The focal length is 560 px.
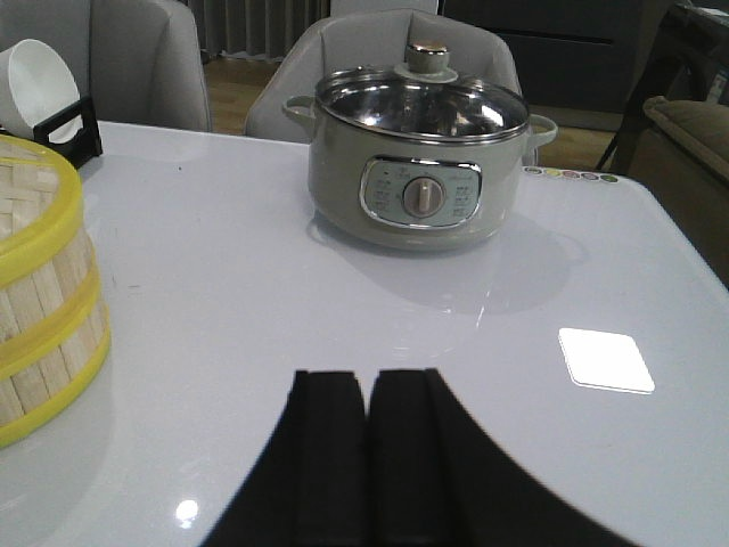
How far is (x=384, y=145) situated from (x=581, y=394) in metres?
0.282

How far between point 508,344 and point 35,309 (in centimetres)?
37.4

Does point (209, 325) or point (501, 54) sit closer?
point (209, 325)

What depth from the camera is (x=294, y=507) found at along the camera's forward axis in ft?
0.244

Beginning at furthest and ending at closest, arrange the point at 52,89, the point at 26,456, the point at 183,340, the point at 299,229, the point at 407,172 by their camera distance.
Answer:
the point at 52,89, the point at 299,229, the point at 407,172, the point at 183,340, the point at 26,456

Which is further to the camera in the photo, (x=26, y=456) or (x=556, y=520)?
(x=26, y=456)

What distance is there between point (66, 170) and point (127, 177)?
0.308 m

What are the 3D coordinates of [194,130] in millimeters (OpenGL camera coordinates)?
(-256, 200, -868)

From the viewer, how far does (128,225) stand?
24.59 inches

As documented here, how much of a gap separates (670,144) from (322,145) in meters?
1.227

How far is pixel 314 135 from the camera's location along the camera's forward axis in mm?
608

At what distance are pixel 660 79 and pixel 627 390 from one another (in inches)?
72.21

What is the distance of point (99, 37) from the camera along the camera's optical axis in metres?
0.956

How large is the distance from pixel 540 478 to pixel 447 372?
0.360 feet

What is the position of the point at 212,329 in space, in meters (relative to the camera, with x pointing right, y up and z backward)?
(-0.130, -0.061, -0.492)

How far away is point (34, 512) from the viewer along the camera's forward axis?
344 millimetres

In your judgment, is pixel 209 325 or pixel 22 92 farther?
pixel 22 92

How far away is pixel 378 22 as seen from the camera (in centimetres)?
95.2

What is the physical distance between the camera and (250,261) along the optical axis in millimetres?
586

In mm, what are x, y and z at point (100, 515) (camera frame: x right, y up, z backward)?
(-159, -156, -345)

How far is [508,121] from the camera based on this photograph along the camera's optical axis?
1.951ft

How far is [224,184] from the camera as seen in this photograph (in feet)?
2.370

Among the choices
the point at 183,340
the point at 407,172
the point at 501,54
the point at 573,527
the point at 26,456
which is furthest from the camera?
the point at 501,54
